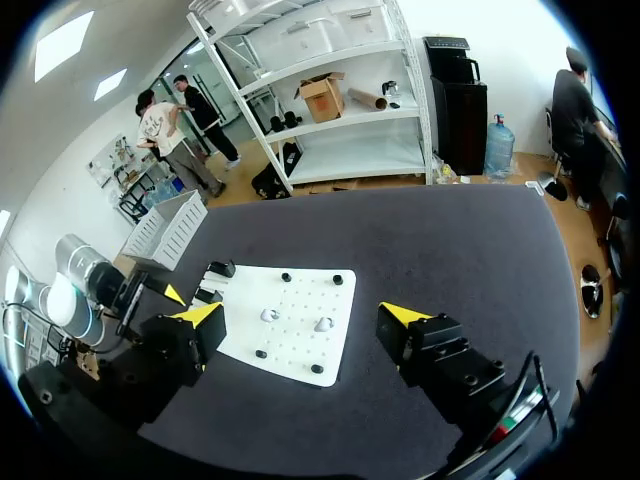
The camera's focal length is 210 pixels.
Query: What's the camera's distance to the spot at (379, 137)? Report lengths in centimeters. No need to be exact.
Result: About 165 centimeters from the camera.
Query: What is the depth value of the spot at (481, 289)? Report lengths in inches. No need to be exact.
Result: Approximately 8 inches.
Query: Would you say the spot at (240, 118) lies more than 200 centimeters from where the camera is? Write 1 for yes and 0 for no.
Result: 1
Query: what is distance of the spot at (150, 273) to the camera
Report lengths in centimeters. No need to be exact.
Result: 51 centimeters or so.
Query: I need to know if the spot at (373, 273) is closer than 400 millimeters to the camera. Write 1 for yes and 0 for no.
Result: 1
